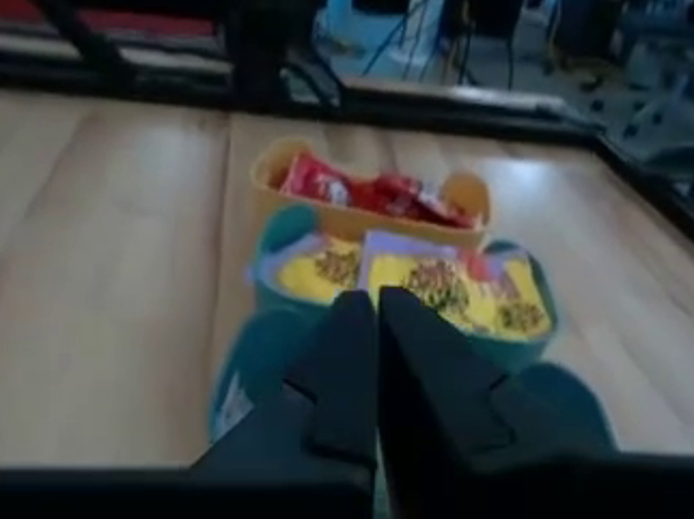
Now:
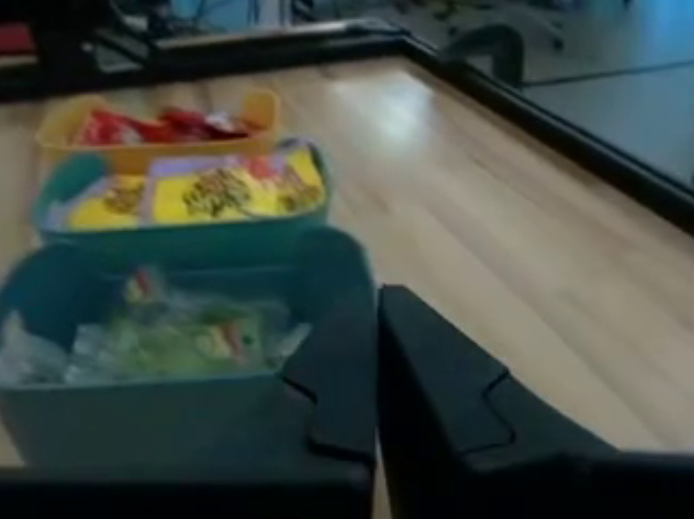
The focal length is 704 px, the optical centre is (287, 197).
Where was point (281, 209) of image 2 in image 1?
[498, 323]
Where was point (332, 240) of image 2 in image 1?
[563, 382]
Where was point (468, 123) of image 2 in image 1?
[664, 250]
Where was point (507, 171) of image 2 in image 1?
out of view
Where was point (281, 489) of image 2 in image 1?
on the gripper
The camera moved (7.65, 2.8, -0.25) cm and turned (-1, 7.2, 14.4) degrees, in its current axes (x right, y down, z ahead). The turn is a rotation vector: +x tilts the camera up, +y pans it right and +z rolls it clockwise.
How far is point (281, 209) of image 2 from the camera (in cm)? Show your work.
Match in image 1: (498, 323)
Lens distortion: small
Without the rotation = (498, 323) rotated by (1, -7.2, -14.4) degrees = (427, 263)
Shift in x = 427 - 281 = 146 px
Pixels from centre = 427 - 287 = 140 px
Depth = (focal length * move right - pixels from centre * move ahead) / shift = (704 * 7.65 - 140 * (-0.25)) / 146 = (5385.6 - (-35)) / 146 = 5420.6 / 146 = 37.1 cm
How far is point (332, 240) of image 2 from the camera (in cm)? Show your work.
Match in image 1: (563, 382)
Lens distortion: small
Without the rotation = (563, 382) rotated by (1, -7.2, -14.4) degrees = (499, 301)
Shift in x = 499 - 332 = 167 px
Pixels from centre = 499 - 287 = 212 px
Depth = (focal length * move right - pixels from centre * move ahead) / shift = (704 * 7.65 - 212 * (-0.25)) / 167 = (5385.6 - (-53)) / 167 = 5438.6 / 167 = 32.6 cm
